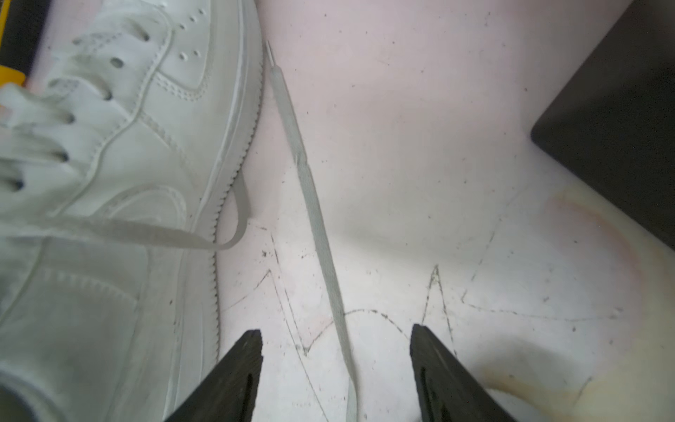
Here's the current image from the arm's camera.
Straight-line range from the fingertips to the shoe: 10.7 cm.
